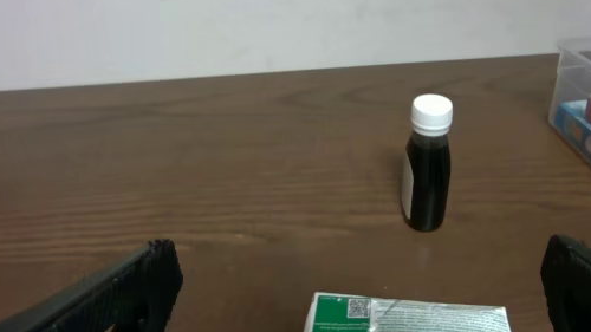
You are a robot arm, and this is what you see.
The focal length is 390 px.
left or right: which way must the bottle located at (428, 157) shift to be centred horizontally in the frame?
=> Left
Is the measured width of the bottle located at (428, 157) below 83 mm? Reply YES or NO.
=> YES
